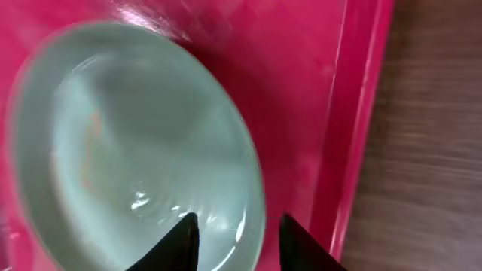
[request] the move, not forward, that aims the claw at the tray at column 302, row 89?
(A) right: 3 cm, down: 4 cm (B) left: 3 cm, down: 4 cm (C) right: 3 cm, up: 4 cm (D) left: 3 cm, up: 4 cm
[reply] (C) right: 3 cm, up: 4 cm
[request] Q: fingertip offset to the plate at column 129, row 135 in gripper frame?
(A) right: 6 cm, up: 1 cm, forward: 5 cm (B) left: 6 cm, up: 1 cm, forward: 5 cm
[reply] (B) left: 6 cm, up: 1 cm, forward: 5 cm
[request] How much more forward travel do the fingers need to be level with the tray at column 302, row 89?
(A) 3 cm (B) 4 cm
[reply] (B) 4 cm
